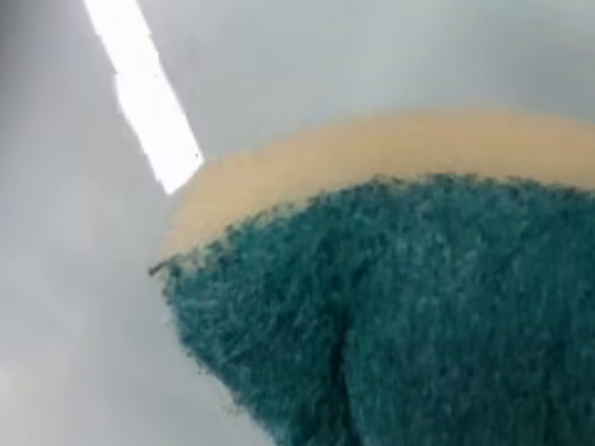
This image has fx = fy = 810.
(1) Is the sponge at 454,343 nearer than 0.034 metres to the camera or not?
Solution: no
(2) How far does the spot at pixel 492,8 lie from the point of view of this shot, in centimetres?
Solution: 14.4 centimetres
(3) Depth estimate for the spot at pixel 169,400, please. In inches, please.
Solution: 6.0 inches
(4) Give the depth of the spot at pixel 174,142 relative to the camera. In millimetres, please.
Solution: 153 millimetres
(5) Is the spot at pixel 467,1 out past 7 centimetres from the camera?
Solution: yes
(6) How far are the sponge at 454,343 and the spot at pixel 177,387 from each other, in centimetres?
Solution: 8.9 centimetres
